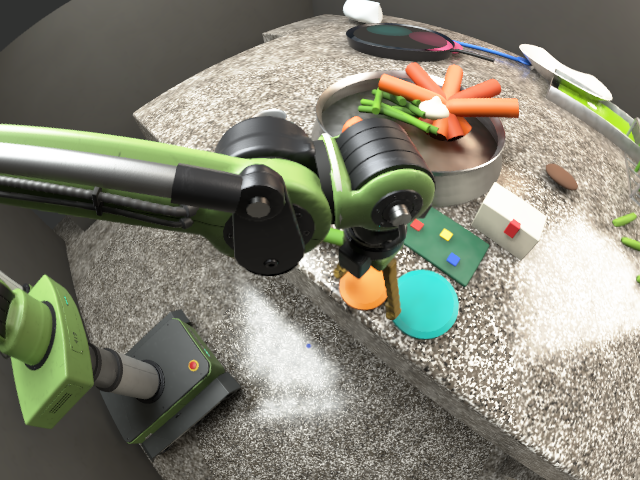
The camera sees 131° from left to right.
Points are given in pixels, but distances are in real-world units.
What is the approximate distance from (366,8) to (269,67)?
864 mm

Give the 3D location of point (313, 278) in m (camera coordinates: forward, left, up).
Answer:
(0.520, 0.012, -0.072)

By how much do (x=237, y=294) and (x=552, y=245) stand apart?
4.403 ft

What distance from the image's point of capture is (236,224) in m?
0.153

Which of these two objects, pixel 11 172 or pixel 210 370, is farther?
pixel 210 370

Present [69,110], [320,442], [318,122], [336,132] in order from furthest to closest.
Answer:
[69,110] → [320,442] → [336,132] → [318,122]

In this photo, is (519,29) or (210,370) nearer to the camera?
(210,370)

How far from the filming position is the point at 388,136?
0.665ft

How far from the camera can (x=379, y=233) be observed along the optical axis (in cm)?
24.7

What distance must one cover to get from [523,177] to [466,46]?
1142mm

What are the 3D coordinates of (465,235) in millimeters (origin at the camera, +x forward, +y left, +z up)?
(521, -299, 9)

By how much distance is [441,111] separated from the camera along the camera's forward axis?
618mm

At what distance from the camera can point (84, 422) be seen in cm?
72.2

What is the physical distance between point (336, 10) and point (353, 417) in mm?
3076

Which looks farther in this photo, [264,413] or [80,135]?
[264,413]

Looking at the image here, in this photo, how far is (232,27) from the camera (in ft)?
5.803

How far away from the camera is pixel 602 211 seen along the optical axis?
1.715ft

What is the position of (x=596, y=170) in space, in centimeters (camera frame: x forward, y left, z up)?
(61.3, -97.0, 24.4)

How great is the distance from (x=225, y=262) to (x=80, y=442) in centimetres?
120.8

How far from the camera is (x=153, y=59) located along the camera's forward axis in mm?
1494

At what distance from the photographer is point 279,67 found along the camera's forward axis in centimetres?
109.0

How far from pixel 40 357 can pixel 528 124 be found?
5.404 ft

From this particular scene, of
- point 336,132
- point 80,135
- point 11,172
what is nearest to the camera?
point 11,172
